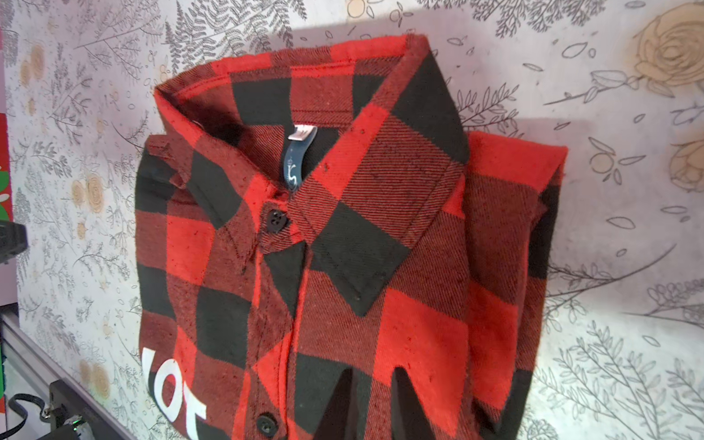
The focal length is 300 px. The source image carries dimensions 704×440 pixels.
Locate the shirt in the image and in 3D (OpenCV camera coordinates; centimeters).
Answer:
(344,256), at (-0.2, 1.4, 12.9)

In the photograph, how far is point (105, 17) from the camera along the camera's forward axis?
0.296 meters

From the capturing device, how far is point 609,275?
0.378 ft

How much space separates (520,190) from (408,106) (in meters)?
0.049

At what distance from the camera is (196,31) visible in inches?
9.16

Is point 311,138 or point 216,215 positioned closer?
point 311,138

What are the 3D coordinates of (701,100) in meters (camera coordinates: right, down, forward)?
(0.124, -0.040, 0.096)

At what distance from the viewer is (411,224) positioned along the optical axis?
116 mm

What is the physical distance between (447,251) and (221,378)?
14.9 centimetres

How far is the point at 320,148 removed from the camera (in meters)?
0.147

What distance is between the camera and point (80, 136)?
1.128 feet

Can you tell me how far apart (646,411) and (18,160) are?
0.673 metres

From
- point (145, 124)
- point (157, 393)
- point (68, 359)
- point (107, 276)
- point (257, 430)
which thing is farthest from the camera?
point (68, 359)

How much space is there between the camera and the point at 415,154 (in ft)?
0.363

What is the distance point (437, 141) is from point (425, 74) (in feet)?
0.074

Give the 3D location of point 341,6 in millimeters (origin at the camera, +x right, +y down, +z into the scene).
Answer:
(-5, -112, 168)

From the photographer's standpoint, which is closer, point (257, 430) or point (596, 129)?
point (596, 129)

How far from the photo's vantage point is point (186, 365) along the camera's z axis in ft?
0.652
